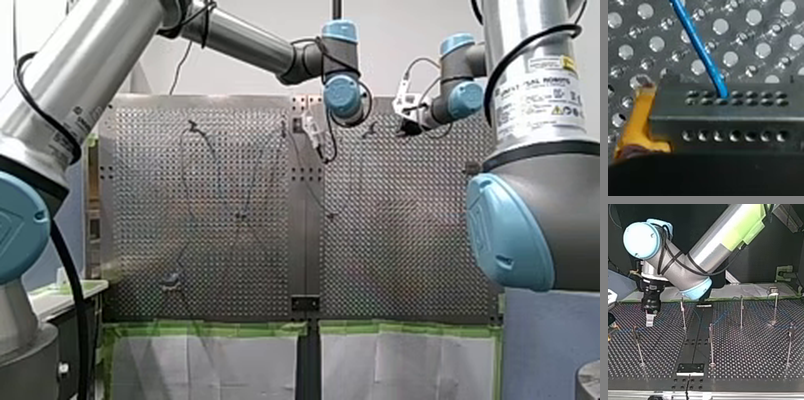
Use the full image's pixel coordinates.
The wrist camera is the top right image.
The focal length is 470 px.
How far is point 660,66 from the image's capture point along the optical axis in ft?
1.020

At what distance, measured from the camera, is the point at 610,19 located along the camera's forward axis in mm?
307

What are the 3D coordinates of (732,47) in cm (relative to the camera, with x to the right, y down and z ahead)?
(1.7, -3.2, 29.9)

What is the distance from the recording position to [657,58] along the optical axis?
309 mm

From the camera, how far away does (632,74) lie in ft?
1.037

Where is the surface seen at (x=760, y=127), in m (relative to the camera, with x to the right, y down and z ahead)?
(0.013, 0.007, 0.114)

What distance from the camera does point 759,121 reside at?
113mm

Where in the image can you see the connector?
(732, 113)

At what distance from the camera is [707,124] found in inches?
4.51

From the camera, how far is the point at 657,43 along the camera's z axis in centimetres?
30.7

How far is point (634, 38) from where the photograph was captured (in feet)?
1.011
